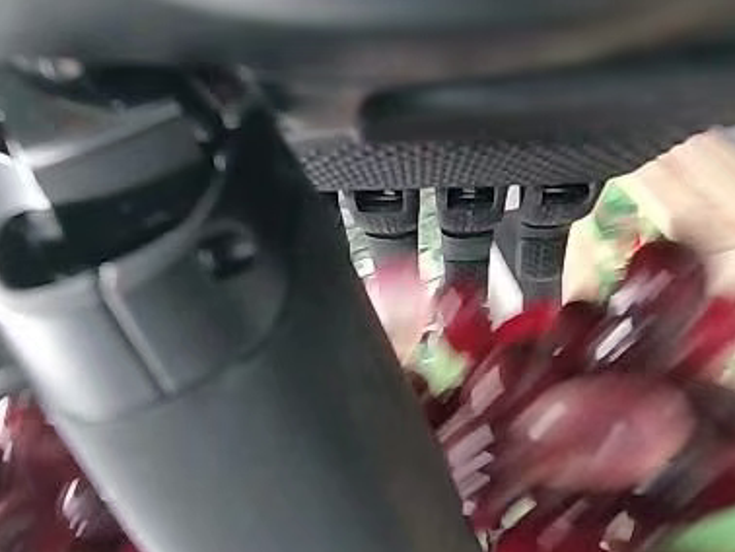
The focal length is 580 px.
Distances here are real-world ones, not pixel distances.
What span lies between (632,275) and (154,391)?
0.123 metres

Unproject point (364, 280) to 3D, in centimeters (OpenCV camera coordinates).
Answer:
(-0.1, 0.1, 14.7)

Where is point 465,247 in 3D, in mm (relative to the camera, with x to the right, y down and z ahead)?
(26, -7, 159)

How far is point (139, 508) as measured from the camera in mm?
63

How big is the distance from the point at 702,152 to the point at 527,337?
63.1 centimetres

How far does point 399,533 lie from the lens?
69 mm

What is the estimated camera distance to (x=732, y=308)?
143mm

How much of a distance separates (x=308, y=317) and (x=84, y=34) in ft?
0.100

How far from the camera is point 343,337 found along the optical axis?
0.209ft

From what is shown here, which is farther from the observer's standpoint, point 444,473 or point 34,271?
point 444,473

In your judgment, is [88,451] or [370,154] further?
[370,154]

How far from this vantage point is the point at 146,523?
0.210ft

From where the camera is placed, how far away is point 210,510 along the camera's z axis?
6.1 cm

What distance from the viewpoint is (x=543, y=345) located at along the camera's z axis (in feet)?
0.453

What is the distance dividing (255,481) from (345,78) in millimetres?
41

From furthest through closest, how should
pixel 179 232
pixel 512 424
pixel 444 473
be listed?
pixel 512 424, pixel 444 473, pixel 179 232

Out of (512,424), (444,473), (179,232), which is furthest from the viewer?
(512,424)

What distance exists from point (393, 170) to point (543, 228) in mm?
64

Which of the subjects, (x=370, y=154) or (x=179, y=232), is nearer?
(x=179, y=232)

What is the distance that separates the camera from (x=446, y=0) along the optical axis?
0.049 meters

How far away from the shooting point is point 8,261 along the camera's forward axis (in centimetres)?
5.7

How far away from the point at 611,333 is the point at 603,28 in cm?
9.9

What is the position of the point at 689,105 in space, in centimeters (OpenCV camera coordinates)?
(3.5, -1.8, 6.5)
